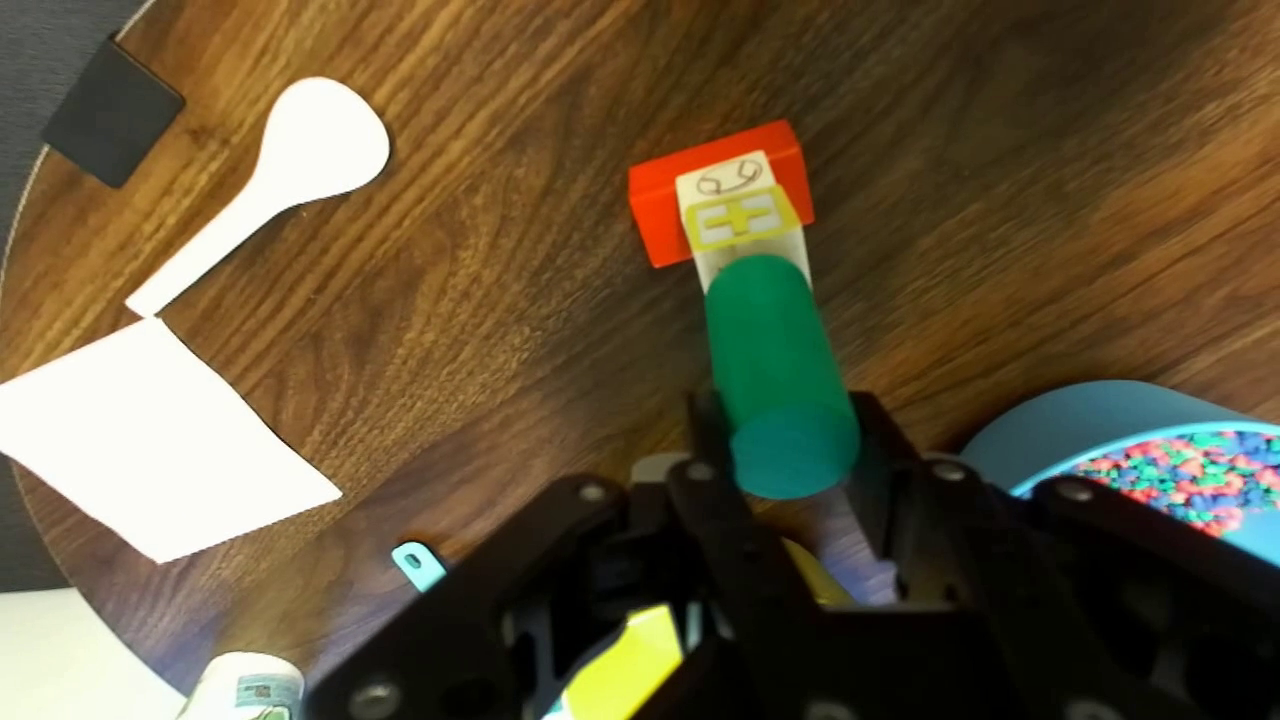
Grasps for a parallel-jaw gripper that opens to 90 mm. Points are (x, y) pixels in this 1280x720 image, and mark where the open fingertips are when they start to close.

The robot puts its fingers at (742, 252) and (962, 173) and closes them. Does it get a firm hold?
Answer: No

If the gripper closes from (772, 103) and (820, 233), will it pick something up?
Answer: Yes

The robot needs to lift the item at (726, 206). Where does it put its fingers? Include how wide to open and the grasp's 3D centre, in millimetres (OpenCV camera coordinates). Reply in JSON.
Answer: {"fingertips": [[631, 246], [847, 169]], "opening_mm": 68, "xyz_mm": [28, -47, 222]}

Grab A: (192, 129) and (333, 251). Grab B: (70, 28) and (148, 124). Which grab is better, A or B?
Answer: A

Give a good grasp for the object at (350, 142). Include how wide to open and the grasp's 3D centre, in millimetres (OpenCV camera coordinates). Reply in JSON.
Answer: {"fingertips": [[220, 139], [312, 231]], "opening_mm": 43, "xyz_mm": [-139, -65, 271]}

